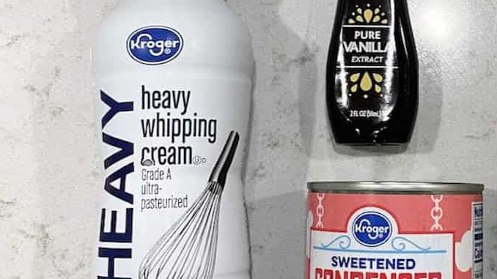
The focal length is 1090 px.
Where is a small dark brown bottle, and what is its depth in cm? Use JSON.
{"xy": [372, 34], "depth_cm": 48.4}
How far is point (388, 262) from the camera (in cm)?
42.2
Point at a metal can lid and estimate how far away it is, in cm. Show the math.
Position in the image: (395, 187)
Opposite edges: (307, 186), (482, 187)
Apparent span = sqrt((482 - 307)^2 + (187 - 186)^2) = 175 px
Physical span ≈ 6.8 cm
Distance = focal length * physical span / apparent span = 1090 * 6.8 / 175 = 42.4 cm
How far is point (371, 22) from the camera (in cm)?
48.5
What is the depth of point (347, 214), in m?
0.427
